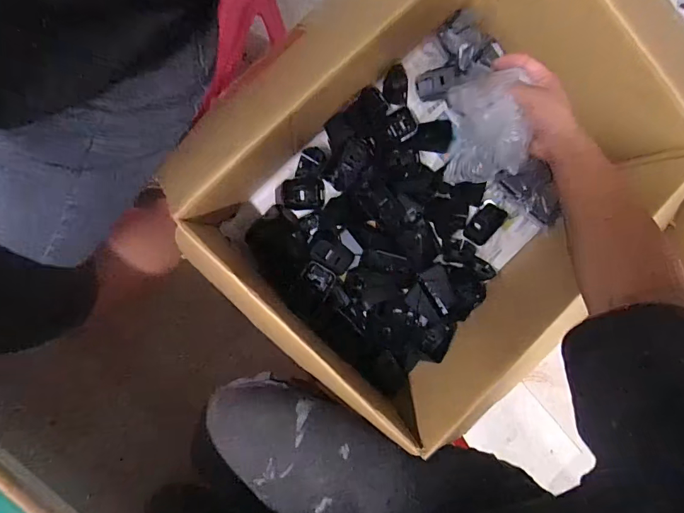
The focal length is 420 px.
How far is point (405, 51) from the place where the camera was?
62.3 cm

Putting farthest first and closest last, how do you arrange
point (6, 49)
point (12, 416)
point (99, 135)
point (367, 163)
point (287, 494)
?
point (12, 416), point (367, 163), point (287, 494), point (99, 135), point (6, 49)

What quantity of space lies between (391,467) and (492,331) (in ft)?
0.824

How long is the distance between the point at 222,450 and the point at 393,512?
0.688 feet

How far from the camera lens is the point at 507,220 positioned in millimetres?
680

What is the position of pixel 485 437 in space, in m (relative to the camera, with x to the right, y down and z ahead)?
(0.211, 0.263, 0.596)

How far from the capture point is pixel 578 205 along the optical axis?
402 mm

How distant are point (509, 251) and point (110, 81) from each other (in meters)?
0.590

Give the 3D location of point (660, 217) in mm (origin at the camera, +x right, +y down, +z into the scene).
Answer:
(381, -47, 470)

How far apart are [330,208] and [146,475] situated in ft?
2.752

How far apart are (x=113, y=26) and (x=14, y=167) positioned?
16.1cm

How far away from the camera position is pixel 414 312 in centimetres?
62.5

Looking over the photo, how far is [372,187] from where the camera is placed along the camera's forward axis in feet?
2.018

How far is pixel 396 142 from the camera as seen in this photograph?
61.9 cm

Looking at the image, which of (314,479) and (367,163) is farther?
(367,163)

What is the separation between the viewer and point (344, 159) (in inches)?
23.97

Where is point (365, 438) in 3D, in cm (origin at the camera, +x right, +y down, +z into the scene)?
(3.1, 21.6, 50.1)

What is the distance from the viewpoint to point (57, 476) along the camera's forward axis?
0.966 m

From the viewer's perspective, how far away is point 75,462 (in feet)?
3.240

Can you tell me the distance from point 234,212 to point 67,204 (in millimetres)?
202

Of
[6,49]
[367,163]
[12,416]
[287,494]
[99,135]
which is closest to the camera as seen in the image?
[6,49]

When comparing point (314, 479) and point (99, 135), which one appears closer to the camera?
point (99, 135)

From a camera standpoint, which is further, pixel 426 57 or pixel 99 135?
pixel 426 57
